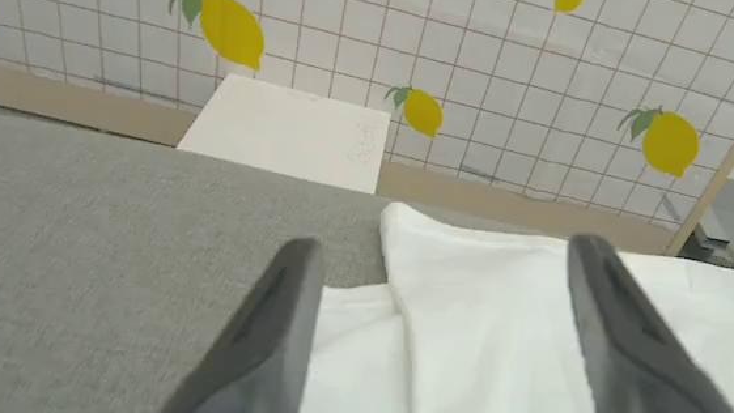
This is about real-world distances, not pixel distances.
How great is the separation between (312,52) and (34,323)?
635mm

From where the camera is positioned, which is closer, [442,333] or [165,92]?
[442,333]

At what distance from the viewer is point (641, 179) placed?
2.897ft

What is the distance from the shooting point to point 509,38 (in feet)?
2.595

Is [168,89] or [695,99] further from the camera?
[168,89]

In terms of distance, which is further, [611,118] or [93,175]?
[611,118]

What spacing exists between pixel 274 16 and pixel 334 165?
0.212m

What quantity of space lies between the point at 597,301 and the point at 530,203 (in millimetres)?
857

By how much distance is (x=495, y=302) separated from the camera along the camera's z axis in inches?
11.90

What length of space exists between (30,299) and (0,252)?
0.034 metres

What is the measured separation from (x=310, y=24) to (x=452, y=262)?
0.567 metres

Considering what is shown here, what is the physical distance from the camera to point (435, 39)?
80.4 cm

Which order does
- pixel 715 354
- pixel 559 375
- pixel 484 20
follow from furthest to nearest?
pixel 484 20 > pixel 715 354 > pixel 559 375

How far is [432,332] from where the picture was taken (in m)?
0.280

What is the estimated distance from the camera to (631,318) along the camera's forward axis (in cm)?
9.8

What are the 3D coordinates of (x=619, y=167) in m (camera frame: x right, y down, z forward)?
(0.355, -0.056, 0.878)

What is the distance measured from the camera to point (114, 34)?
860mm

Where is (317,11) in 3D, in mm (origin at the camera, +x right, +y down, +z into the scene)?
(-60, -244, 804)

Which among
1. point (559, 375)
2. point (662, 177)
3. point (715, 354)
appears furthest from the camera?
point (662, 177)

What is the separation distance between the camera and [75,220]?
12.14 inches

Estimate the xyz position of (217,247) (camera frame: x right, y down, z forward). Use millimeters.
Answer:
(-70, 19, 309)

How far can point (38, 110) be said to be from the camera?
37.51 inches

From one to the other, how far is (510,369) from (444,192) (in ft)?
2.232
